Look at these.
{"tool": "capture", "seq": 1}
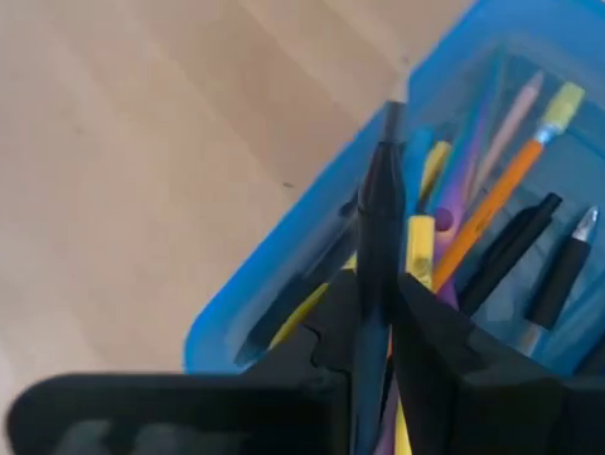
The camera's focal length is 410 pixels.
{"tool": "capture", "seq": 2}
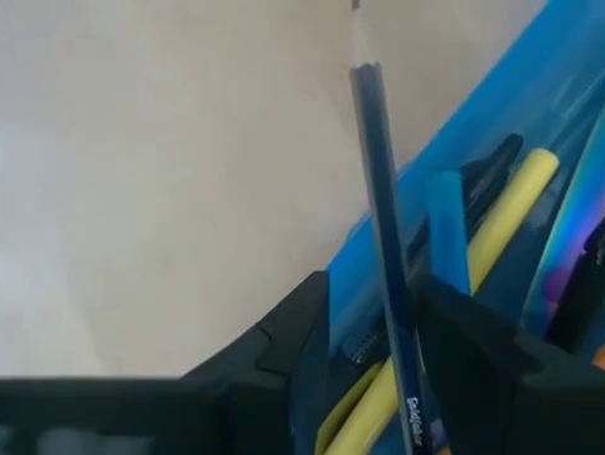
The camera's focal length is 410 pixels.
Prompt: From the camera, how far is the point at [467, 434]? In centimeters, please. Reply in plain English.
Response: Approximately 7.1 cm.

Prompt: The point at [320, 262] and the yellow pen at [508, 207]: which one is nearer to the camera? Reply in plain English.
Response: The yellow pen at [508, 207] is nearer.

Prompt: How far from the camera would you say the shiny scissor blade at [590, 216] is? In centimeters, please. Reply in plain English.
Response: Somewhere near 9.8 cm.

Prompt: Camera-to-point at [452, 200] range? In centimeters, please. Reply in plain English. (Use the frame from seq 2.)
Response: I'd estimate 9.5 cm.

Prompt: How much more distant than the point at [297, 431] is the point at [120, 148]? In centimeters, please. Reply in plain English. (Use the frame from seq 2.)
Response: The gap is 10.9 cm.

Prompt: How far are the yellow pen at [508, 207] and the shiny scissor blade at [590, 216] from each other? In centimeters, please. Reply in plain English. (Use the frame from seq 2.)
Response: 2.1 cm

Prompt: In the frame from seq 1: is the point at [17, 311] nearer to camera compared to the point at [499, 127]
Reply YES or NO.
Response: NO

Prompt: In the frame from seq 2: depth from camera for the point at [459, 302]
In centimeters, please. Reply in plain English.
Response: The depth is 8.2 cm.

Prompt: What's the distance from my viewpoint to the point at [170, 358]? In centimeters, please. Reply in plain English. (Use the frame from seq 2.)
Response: I'd estimate 16.4 cm.

